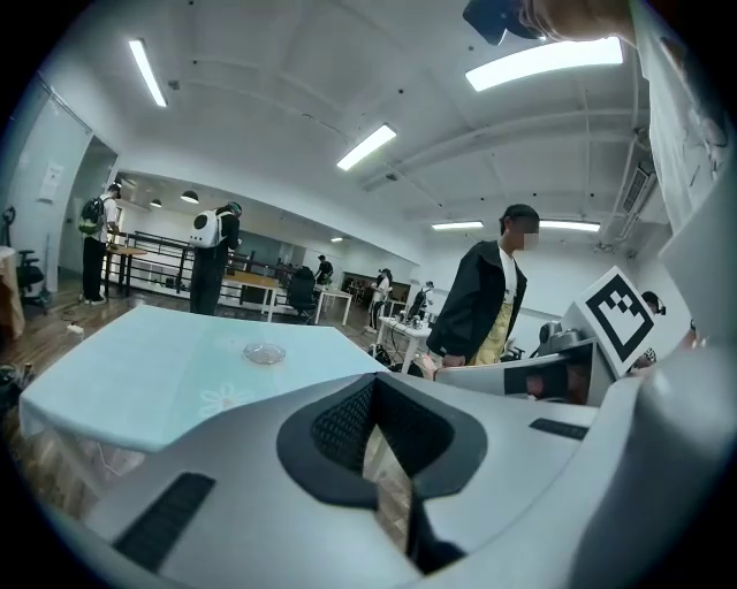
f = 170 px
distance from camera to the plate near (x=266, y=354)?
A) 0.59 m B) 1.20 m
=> A
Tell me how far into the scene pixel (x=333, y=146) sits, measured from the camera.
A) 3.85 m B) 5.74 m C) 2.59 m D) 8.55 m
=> C
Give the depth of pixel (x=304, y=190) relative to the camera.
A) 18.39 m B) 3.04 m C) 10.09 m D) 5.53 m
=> B
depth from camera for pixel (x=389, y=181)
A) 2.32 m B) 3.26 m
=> B
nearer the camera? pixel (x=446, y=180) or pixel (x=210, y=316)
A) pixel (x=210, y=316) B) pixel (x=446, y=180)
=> A
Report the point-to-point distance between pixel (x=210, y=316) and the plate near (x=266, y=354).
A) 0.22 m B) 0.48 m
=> B
